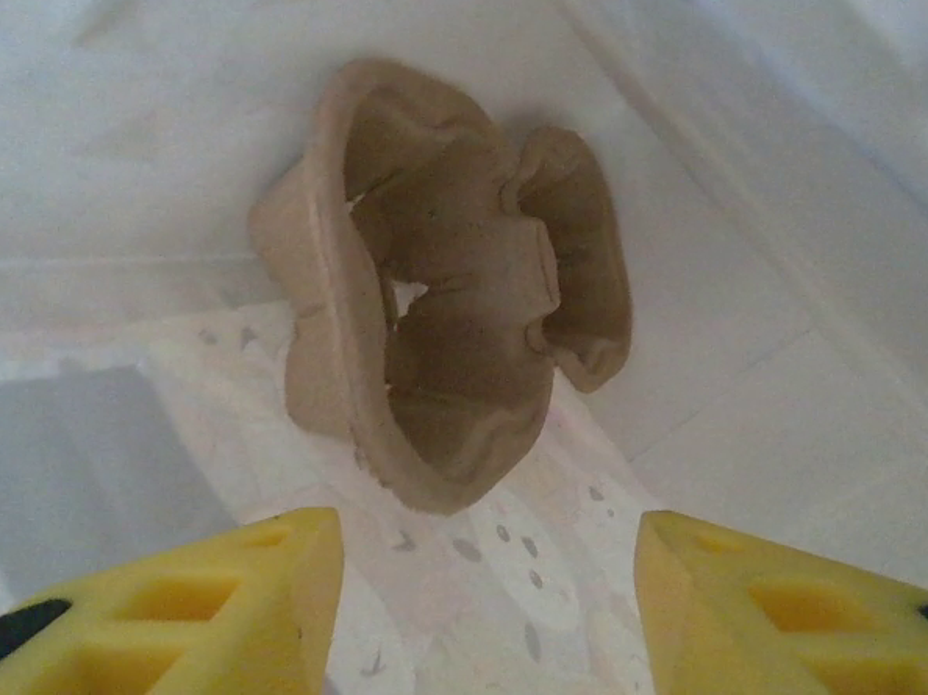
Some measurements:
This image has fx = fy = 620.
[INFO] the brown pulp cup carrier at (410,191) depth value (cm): 19.4
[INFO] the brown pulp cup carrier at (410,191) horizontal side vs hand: left
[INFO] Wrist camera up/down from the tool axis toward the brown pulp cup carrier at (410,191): up
